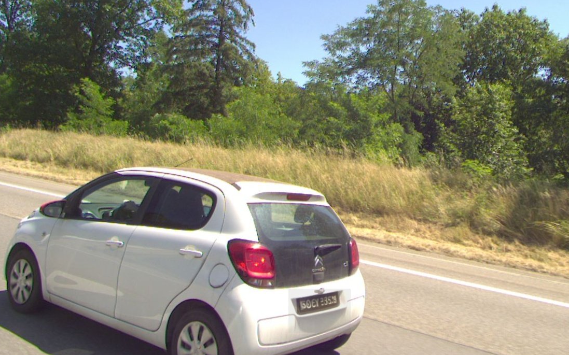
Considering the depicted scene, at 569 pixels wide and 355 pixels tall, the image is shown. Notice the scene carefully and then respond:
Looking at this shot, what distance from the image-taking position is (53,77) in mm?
44109

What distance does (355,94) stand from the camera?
27.2 meters

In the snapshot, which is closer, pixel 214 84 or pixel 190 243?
pixel 190 243

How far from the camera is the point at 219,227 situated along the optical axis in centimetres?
408

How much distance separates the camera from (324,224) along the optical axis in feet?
9.97

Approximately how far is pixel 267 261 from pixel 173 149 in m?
24.1

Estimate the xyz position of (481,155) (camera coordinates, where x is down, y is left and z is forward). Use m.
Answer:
(-1.01, -9.25, 23.09)

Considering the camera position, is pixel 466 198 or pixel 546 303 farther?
pixel 466 198

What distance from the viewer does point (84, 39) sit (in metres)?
41.1

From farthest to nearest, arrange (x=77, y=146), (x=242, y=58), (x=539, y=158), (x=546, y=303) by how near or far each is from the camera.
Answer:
1. (x=242, y=58)
2. (x=77, y=146)
3. (x=539, y=158)
4. (x=546, y=303)

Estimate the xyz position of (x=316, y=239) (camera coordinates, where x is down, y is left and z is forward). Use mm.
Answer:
(382, -210, 3265)

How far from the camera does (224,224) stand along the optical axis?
160 inches

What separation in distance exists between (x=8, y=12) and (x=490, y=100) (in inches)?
2272

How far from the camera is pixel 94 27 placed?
134 feet

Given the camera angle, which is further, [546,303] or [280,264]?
[546,303]

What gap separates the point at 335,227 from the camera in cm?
304

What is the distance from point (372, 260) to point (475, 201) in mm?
13282

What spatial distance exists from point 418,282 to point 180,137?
80.1 feet

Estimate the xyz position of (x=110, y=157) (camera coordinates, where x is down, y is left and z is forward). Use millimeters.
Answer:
(-966, 8873, 28175)

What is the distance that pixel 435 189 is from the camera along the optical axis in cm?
1710

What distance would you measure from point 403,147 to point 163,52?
22.0 meters

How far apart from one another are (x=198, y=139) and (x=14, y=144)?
12.7m

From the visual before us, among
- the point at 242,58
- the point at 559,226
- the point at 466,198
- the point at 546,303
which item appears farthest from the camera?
the point at 242,58
